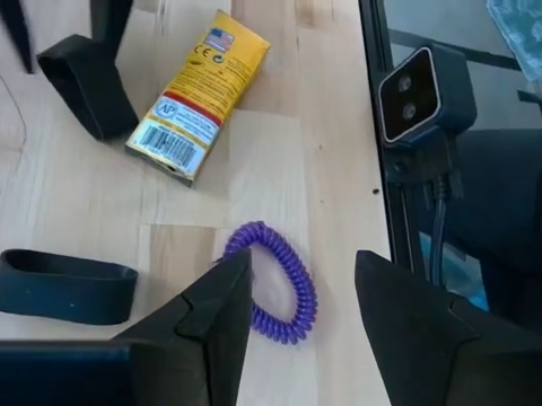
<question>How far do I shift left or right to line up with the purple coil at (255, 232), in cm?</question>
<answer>1.7 left</answer>
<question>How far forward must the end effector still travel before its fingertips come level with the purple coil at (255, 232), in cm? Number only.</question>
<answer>7.1</answer>
